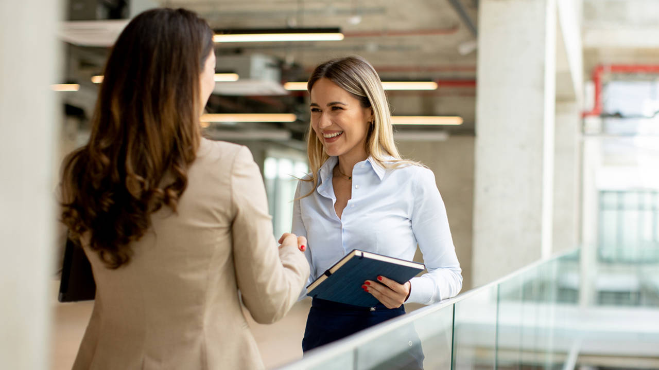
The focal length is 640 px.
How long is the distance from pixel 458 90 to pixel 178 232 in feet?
42.7

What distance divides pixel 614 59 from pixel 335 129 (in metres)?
13.7

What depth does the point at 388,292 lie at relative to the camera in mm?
1701

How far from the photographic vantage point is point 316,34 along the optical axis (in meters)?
6.14

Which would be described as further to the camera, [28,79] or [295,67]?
[295,67]

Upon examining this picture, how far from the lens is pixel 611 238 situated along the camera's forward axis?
2156cm

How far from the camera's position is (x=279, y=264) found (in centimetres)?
117

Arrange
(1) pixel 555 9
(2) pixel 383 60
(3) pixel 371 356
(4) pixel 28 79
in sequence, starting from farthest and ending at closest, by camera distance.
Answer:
(2) pixel 383 60 → (1) pixel 555 9 → (3) pixel 371 356 → (4) pixel 28 79

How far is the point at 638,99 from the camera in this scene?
1487cm

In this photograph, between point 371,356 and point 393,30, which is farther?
point 393,30

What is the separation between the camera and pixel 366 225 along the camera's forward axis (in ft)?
5.92

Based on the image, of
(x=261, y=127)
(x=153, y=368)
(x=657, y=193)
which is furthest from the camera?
(x=657, y=193)

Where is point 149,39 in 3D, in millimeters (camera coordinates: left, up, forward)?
(315, 256, 1114)

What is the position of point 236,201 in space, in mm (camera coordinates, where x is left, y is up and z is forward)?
(159, -29, 1085)

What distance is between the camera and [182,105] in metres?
1.09

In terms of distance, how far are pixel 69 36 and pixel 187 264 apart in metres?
4.89

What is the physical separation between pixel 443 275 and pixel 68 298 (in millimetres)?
1035

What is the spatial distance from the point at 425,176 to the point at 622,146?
2070 cm

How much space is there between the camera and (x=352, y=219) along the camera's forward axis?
71.9 inches

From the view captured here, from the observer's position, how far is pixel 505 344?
10.2 ft

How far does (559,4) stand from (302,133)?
8918 mm

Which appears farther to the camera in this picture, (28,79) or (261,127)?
(261,127)

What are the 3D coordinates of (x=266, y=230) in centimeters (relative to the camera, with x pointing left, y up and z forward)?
(11, -8, 114)
